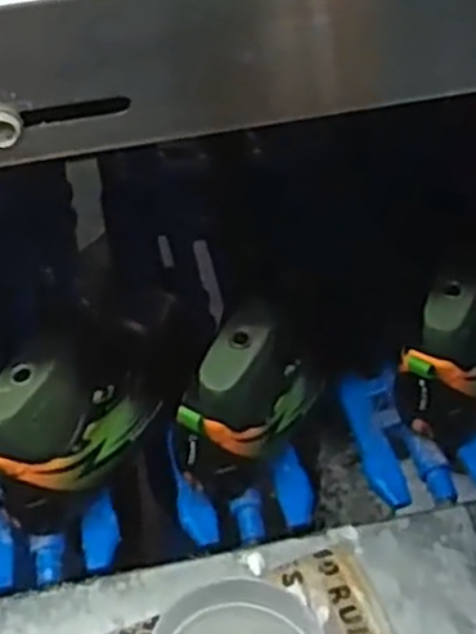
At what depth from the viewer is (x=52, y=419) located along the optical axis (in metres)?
0.595

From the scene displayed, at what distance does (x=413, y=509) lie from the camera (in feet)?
2.219

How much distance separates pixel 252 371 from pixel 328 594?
14.6cm

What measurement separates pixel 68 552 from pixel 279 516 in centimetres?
15.3

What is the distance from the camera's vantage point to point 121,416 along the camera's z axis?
657 millimetres

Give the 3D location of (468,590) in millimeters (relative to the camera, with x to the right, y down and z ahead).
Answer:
(146, 173, 594)

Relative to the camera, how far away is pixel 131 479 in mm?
1100

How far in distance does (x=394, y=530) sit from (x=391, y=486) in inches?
2.55

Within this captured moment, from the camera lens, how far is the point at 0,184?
0.905 metres

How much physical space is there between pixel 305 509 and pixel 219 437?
0.115 metres

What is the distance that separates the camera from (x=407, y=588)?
0.596 meters

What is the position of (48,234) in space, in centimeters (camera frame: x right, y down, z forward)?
(-19.5, -8.5, 91.3)

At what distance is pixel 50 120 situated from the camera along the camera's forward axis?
37.1 cm

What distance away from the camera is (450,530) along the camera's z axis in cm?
62.7

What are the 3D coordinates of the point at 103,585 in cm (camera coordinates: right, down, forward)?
(-8.7, 17.2, 59.2)

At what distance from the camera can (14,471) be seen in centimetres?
58.4

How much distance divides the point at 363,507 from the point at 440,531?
14.6 centimetres

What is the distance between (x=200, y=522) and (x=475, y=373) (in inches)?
8.93
